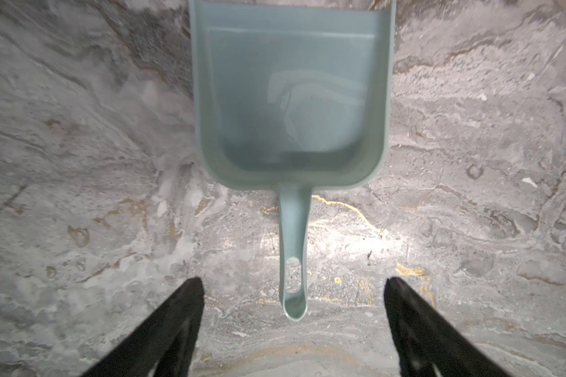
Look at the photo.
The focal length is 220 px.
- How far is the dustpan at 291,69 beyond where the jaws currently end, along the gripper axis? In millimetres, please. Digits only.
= 106
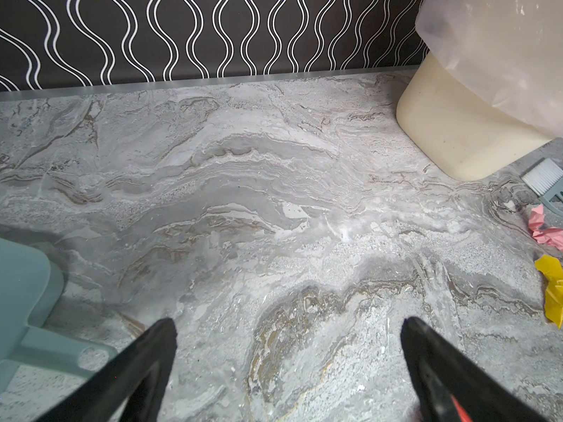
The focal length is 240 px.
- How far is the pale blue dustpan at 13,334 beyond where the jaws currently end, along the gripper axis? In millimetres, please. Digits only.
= 67
